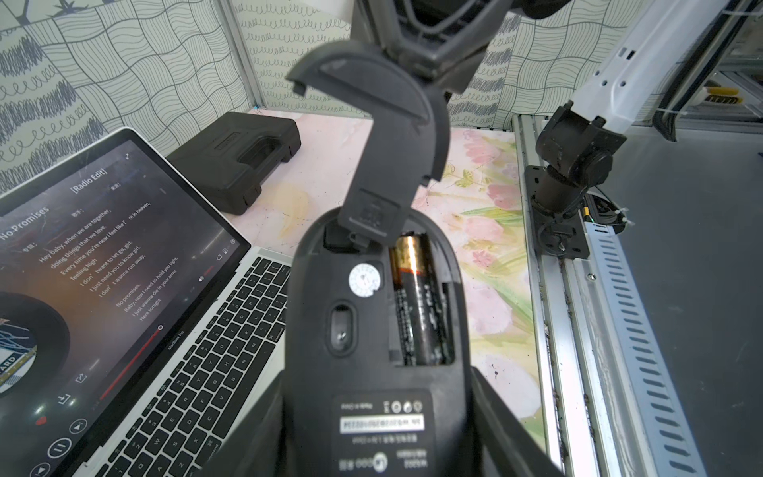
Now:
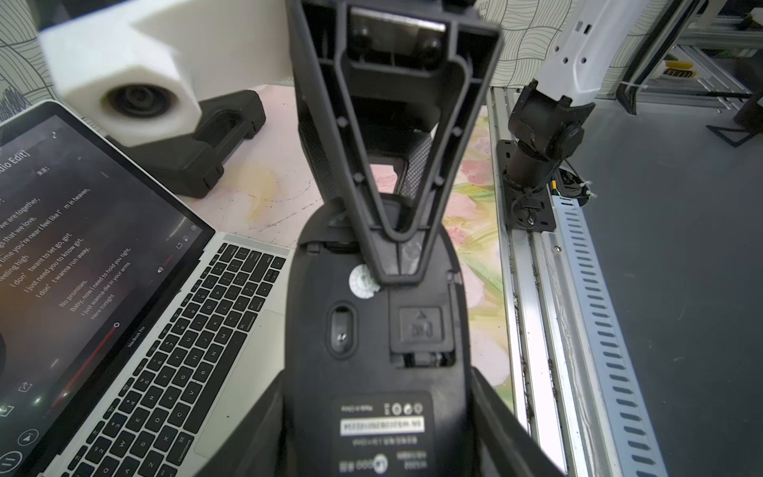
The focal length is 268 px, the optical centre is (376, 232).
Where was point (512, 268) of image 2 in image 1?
[543, 295]
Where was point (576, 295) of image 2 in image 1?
[613, 326]
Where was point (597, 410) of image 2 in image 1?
[642, 455]
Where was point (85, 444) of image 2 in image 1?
[124, 438]
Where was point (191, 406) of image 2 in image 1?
[220, 410]
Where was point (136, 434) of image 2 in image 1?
[169, 434]
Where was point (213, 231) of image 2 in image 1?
[249, 246]
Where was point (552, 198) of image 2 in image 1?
[585, 225]
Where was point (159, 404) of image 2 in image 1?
[192, 406]
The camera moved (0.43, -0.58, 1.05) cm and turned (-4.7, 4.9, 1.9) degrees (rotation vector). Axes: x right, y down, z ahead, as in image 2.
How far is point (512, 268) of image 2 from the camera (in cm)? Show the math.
Match in image 1: (543, 295)
Lens distortion: small
With the camera's turn undone = (543, 295) rotated by (4.7, -4.9, -1.9) degrees = (512, 265)
Disparity in y = 265 − 268 = -3 px, too small to triangulate
Depth ≈ 37.7 cm
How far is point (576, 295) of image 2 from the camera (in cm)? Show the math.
Match in image 1: (613, 326)
Lens distortion: small
With the camera's turn undone = (613, 326) rotated by (4.7, -4.9, -1.9) degrees = (573, 290)
Disparity in y = 290 − 295 = -5 px, too small to triangulate
Depth ≈ 34.7 cm
